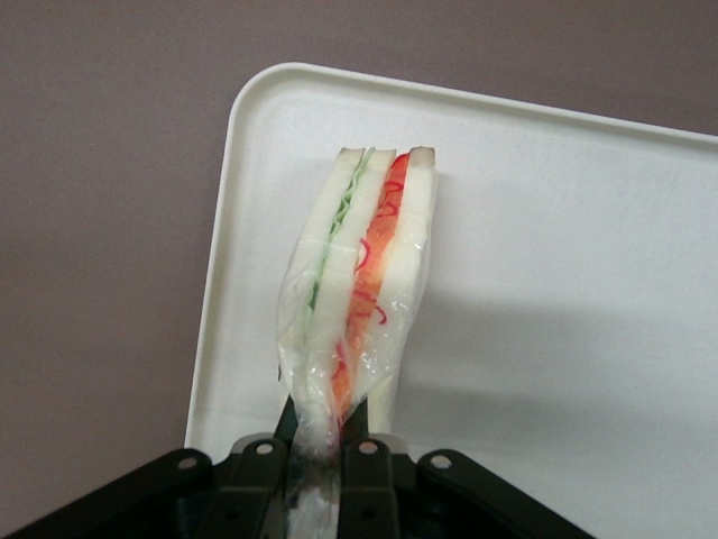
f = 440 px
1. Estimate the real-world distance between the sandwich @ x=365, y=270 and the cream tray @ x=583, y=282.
137mm
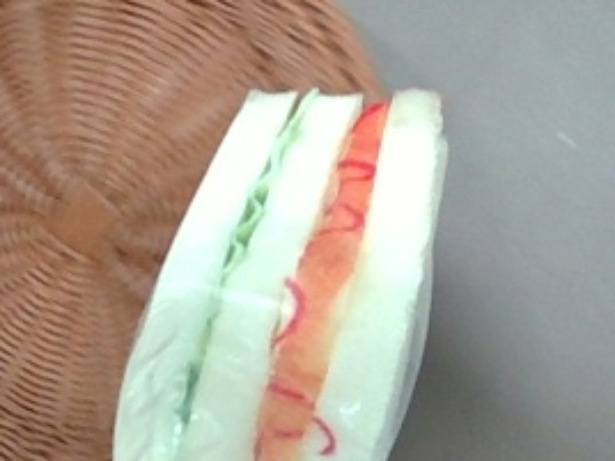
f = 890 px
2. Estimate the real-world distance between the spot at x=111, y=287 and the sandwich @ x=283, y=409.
279mm
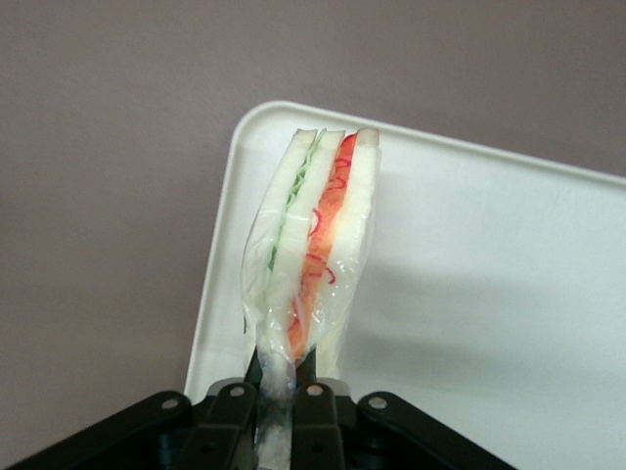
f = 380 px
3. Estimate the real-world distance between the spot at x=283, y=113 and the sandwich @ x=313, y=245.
141mm
